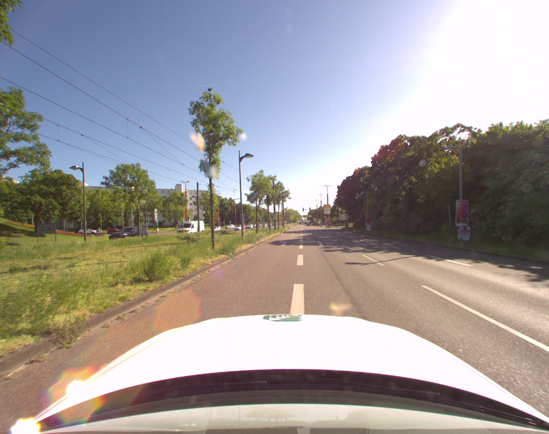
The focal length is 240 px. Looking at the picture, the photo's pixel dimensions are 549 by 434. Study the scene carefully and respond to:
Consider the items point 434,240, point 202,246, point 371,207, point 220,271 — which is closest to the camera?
point 220,271

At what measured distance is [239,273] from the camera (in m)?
7.36

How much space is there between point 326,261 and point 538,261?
7.88 meters

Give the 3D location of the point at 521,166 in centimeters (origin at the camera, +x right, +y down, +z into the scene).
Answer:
(1731, -351, 1658)

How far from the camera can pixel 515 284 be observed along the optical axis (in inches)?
225

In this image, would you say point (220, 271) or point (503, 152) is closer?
point (220, 271)

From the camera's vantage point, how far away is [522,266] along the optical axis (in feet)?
26.4

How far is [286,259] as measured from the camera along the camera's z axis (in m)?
10.2

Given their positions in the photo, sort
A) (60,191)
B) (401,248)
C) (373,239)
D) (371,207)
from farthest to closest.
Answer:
(371,207), (60,191), (373,239), (401,248)

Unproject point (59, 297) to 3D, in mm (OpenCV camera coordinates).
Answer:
(-3514, 1304, 3969)

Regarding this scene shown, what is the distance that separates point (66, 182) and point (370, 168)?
37911mm

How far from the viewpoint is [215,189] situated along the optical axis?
1187cm

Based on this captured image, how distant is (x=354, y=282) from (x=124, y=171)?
76.0ft

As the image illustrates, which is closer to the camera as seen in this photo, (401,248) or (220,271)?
(220,271)

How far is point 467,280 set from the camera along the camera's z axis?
20.2 feet

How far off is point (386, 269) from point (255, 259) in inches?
207

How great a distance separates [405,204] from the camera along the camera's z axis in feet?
88.4

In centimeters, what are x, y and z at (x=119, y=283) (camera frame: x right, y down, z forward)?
(-353, 150, 552)

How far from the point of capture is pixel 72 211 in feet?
103

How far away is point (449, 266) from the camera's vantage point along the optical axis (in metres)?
8.07

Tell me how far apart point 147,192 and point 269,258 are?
65.0 ft

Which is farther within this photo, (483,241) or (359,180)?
(359,180)

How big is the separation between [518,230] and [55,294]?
1928 centimetres
